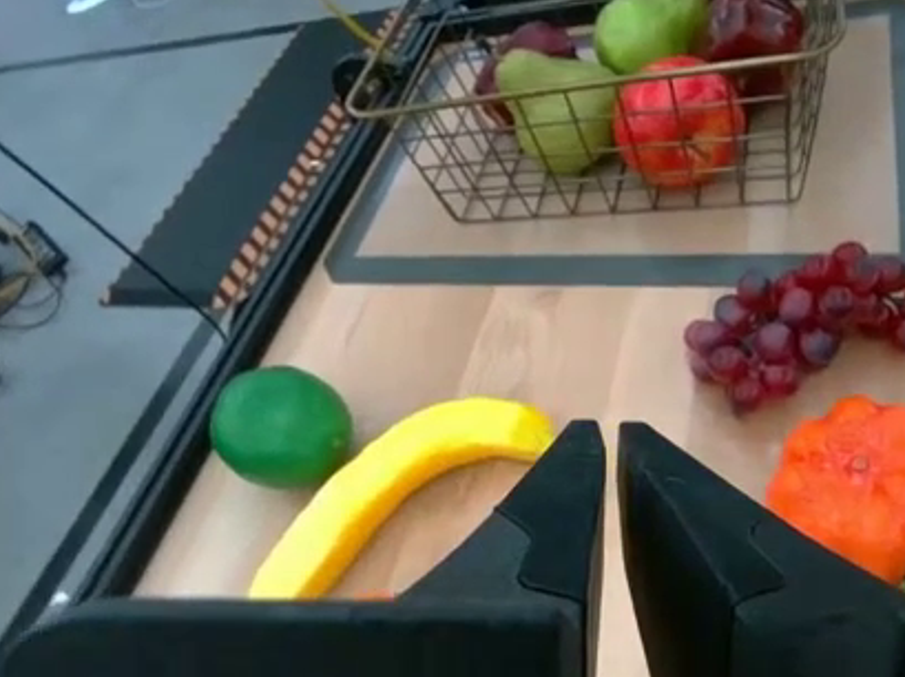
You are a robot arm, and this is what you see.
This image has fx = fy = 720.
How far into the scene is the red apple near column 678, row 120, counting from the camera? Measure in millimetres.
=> 391 mm.
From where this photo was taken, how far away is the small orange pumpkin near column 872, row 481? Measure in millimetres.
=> 273 mm.
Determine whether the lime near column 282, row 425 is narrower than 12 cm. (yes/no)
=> Yes.
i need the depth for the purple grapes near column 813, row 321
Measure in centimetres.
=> 34.8 cm.
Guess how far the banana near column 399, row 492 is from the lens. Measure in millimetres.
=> 372 mm.
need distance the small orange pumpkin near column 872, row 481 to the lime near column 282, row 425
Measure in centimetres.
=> 28.4 cm.
